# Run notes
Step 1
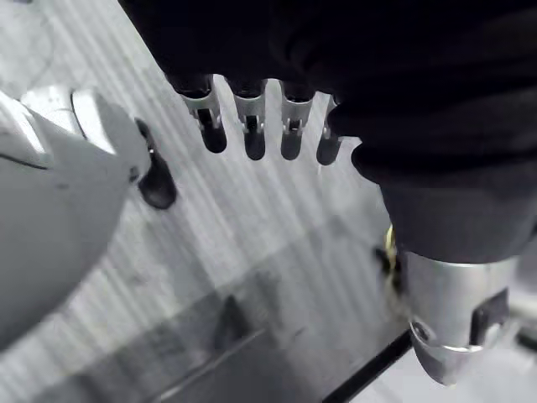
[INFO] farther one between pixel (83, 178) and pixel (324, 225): pixel (324, 225)
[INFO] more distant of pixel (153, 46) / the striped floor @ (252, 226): the striped floor @ (252, 226)
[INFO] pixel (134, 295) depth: 0.554 metres
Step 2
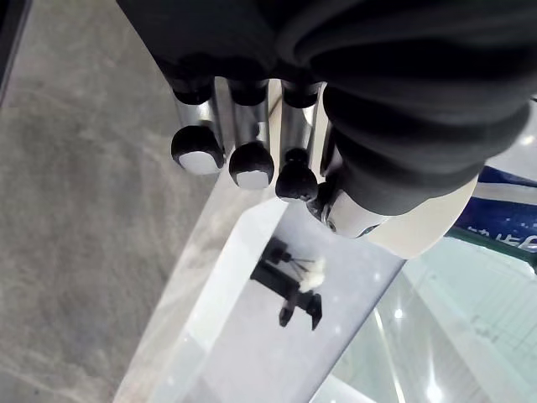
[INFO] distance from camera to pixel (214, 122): 0.107 metres
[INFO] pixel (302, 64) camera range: 0.066 metres
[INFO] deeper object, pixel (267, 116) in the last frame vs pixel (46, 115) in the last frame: pixel (46, 115) in the last frame
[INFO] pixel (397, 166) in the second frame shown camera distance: 0.063 metres
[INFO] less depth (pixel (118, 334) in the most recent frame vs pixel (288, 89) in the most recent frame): pixel (288, 89) in the most recent frame
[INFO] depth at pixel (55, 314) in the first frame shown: 0.508 metres
